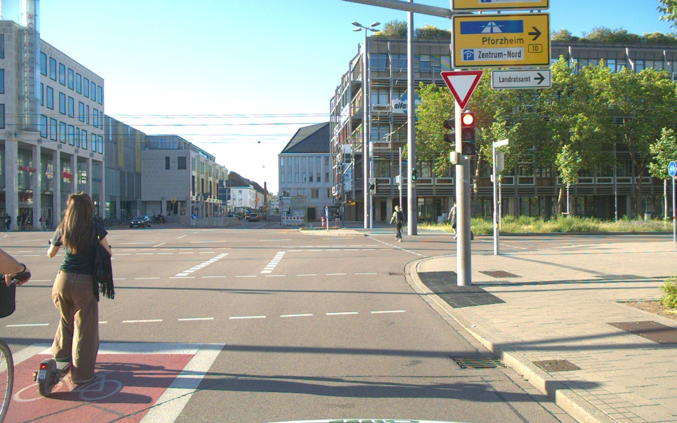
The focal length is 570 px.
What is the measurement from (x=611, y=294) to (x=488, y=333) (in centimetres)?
355

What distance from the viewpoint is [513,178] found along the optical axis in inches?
2668

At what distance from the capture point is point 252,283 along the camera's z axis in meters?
11.5

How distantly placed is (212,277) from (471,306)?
20.1 ft

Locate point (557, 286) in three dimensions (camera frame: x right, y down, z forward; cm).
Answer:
(396, 138, 1055)

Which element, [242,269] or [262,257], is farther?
[262,257]

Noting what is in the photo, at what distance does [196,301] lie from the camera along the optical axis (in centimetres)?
918

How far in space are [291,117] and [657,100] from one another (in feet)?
147

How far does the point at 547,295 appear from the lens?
948 cm

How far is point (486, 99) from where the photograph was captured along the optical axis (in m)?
60.0

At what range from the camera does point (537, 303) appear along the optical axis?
875cm

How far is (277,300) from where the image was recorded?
31.1 ft

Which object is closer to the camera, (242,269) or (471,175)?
(242,269)

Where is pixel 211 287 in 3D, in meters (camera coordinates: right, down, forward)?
(-2.56, 1.45, 10.94)

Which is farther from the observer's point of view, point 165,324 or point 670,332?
point 165,324

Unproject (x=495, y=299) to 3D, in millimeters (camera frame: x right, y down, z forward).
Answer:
(2454, 1417, 9241)

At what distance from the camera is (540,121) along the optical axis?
5951cm

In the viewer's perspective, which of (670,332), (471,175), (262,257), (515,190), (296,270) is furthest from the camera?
(515,190)

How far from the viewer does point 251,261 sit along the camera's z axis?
1634 cm

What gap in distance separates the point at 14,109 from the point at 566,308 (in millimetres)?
65477

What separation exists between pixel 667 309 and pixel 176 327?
6.74 meters

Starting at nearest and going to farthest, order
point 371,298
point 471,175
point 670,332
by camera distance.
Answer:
point 670,332 → point 371,298 → point 471,175

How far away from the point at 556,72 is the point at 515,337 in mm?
6259
